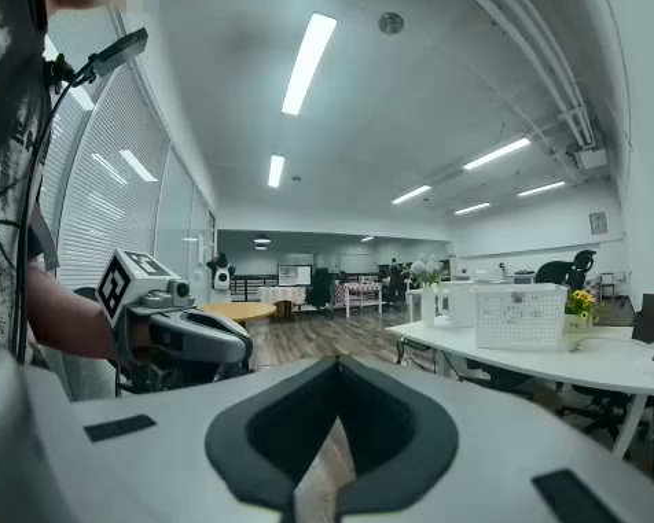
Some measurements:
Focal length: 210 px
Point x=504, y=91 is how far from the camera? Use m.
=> 1.889 m
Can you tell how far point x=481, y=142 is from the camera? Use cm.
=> 333.0 cm
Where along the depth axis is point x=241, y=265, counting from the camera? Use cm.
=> 569.7 cm
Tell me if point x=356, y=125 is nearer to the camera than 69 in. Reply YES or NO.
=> NO
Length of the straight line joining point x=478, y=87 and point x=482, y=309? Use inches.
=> 139.5 in
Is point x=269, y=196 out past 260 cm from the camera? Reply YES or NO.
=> YES
